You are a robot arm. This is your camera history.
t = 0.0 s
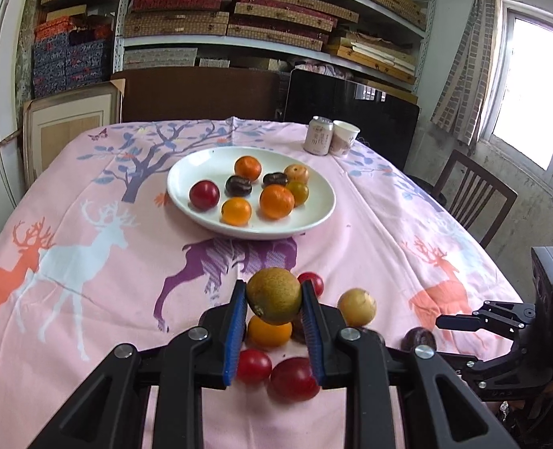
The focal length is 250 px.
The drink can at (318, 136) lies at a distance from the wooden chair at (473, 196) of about twenty-eight inches.
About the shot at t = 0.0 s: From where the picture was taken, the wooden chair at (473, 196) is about thirty inches away.
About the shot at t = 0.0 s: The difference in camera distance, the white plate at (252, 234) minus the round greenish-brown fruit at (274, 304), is seven inches.
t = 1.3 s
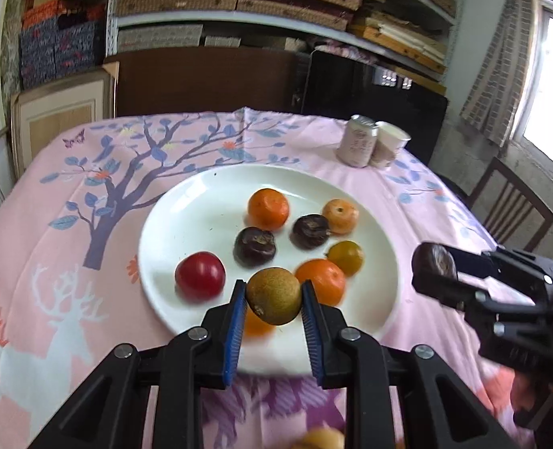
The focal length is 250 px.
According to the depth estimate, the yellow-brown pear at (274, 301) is four inches from the camera.
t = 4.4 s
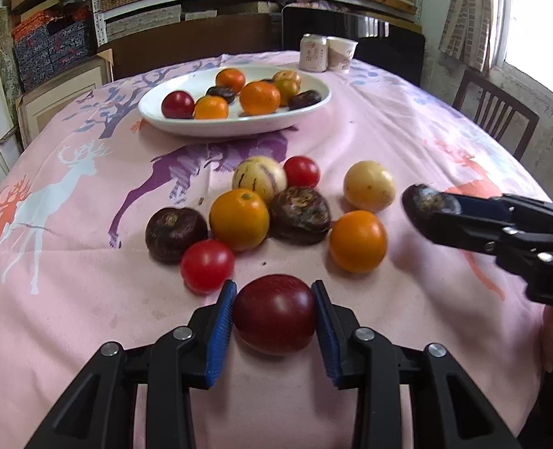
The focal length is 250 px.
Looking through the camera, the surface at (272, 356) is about four inches away.
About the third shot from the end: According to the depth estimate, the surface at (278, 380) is six inches from the camera.
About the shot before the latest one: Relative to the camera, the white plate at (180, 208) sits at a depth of ten inches.
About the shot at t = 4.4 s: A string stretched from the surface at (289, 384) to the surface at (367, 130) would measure eleven inches.
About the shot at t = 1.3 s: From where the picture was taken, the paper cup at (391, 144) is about seventeen inches away.
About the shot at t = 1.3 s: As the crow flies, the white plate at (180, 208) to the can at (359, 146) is thirteen inches.
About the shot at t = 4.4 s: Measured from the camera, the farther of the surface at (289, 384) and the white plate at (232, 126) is the white plate at (232, 126).
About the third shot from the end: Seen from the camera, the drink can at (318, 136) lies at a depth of twenty-two inches.
